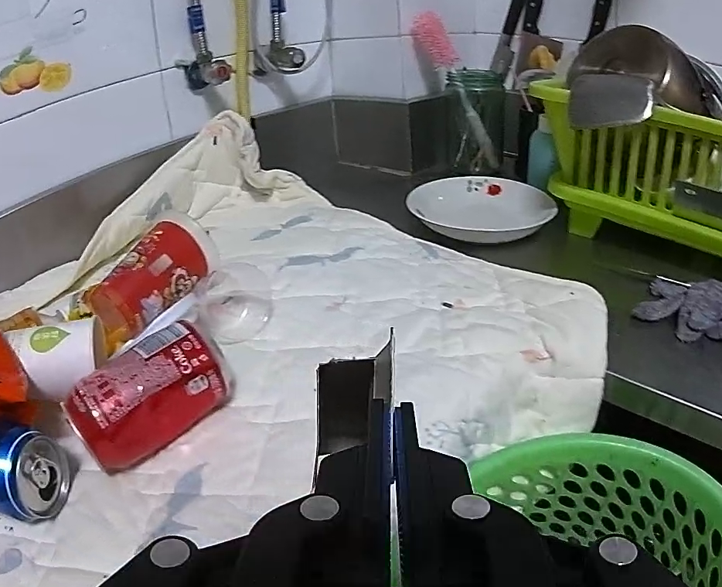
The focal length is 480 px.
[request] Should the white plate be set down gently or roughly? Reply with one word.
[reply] Gently
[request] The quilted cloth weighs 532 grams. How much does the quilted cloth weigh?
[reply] The quilted cloth weighs 532 grams.
[request] Any idea how far the green basket at [657, 495] is from the quilted cloth at [385, 304]? A rough figure will do.
[reply] 285 mm.
[request] distance from camera to the green basket at [657, 495]? A rough figure will do.
[reply] 292 mm.
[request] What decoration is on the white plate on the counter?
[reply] It has a small red flower design near its rim.
[request] Please report the distance between the lens and the quilted cloth at [385, 304]. A rough figure will do.
[reply] 422 mm.
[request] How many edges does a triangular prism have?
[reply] A triangular prism has nine edges.
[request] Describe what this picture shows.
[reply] A black gripper reaches over a kitchen counter where a quilted cloth holds empty cans and cups, with a plate, a dish rack and a green basket nearby.
